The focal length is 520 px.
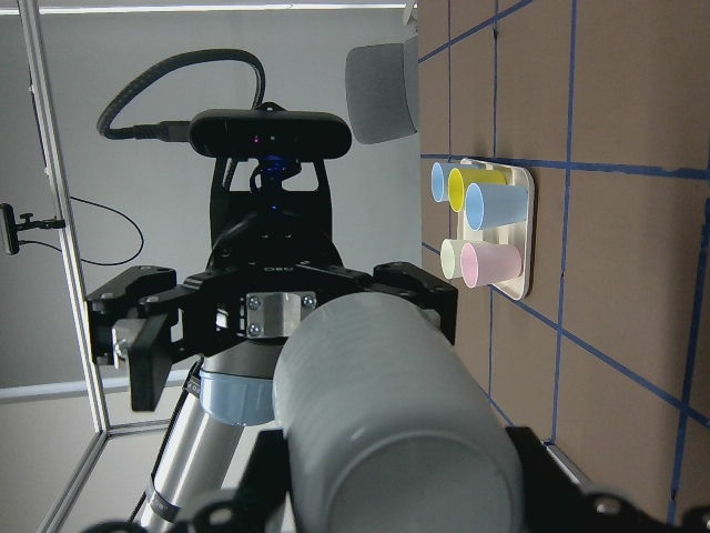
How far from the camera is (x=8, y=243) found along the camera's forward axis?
3.842 feet

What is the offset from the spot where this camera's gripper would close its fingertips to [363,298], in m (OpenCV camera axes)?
(-0.010, -0.046, 0.022)

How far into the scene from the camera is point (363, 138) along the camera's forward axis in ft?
6.73

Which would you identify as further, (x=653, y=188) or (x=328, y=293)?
(x=653, y=188)

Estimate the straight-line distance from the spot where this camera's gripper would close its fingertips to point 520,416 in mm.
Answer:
830

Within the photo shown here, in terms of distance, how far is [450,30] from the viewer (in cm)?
108.6

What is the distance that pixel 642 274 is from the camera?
1.894 feet

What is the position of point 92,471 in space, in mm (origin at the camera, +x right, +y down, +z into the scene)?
(-673, 521, 1307)

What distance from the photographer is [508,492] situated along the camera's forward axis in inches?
4.85

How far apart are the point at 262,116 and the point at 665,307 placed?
478 millimetres

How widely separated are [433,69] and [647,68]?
2.397ft

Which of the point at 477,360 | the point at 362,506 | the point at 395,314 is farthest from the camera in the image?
the point at 477,360

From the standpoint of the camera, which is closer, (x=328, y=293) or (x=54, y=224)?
(x=328, y=293)

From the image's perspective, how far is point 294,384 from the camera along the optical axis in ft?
0.52

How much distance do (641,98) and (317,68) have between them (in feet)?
5.89

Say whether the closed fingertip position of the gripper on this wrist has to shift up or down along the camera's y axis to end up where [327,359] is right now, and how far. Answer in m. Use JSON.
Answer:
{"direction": "up", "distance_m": 0.030}

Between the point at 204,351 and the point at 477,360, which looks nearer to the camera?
the point at 204,351

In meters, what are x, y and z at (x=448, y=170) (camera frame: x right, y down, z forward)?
(0.176, -0.185, 0.993)

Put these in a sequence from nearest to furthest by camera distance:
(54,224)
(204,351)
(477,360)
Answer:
1. (204,351)
2. (477,360)
3. (54,224)

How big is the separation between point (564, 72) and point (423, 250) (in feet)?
2.47

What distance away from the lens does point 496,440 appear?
0.411ft

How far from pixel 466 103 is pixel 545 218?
369 mm

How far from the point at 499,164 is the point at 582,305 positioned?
31.1 cm

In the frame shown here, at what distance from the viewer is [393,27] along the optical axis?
7.147 feet

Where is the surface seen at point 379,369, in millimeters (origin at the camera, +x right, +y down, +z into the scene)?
(6, 28, 140)

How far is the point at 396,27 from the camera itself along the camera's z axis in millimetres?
2179

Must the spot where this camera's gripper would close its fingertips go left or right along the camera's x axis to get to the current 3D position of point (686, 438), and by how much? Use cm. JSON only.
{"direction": "right", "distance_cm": 32.9}
